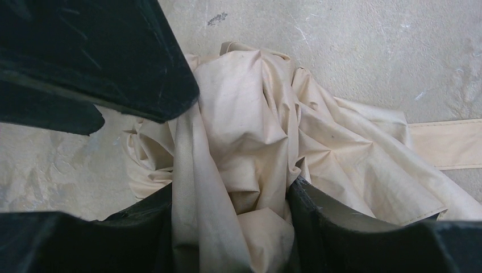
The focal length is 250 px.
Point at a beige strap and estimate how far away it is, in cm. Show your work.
Pixel: (447, 140)
Opposite edges: (445, 121), (448, 169)
Size in pixels = √((448 − 445)² + (169 − 121)²) = 48 px
Physical size ≈ 2.9 cm
Distance = focal length × physical size ÷ size in pixels = 250 × 2.9 ÷ 48 = 15.1 cm
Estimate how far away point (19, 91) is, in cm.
11.0
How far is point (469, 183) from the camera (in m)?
0.15
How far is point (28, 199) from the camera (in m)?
0.18
